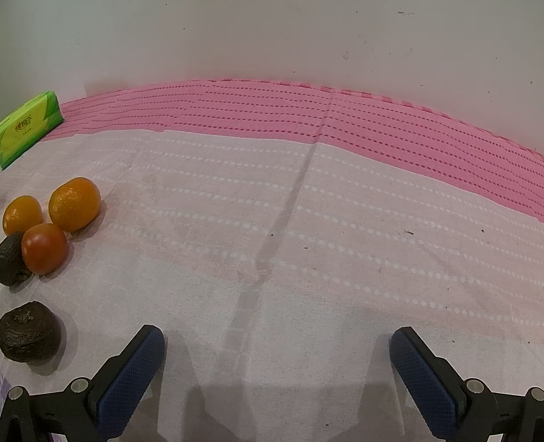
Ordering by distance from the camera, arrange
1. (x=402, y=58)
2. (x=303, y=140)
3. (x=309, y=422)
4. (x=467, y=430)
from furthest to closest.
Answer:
(x=402, y=58), (x=303, y=140), (x=309, y=422), (x=467, y=430)

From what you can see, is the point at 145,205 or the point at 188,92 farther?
the point at 188,92

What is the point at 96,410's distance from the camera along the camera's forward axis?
0.05 meters

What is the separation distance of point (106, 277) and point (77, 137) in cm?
24.0

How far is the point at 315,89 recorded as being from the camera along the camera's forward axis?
0.970ft

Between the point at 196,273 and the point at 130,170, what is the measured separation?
0.12 m

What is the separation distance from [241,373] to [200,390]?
0.02 m

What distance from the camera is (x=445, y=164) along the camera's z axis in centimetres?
19.9

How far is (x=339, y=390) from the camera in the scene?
0.09m

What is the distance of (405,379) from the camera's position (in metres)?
0.08

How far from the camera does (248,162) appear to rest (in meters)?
0.19

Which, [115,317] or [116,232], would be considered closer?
[115,317]

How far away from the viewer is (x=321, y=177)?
17.8cm

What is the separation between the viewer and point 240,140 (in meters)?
0.21

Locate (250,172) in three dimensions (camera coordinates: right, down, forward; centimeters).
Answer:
(-1.5, -3.4, 18.4)

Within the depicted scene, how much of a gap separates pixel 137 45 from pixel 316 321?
43.5cm

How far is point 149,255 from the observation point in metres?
0.14

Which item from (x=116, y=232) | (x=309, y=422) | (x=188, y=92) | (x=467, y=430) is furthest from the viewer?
(x=188, y=92)

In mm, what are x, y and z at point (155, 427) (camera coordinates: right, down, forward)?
(-49, 82, 77)

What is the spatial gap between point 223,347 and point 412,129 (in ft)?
0.84

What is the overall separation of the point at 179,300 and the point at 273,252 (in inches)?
2.11

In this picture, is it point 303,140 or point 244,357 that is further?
point 303,140

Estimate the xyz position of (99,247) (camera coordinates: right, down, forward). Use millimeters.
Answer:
(-107, 14, 142)
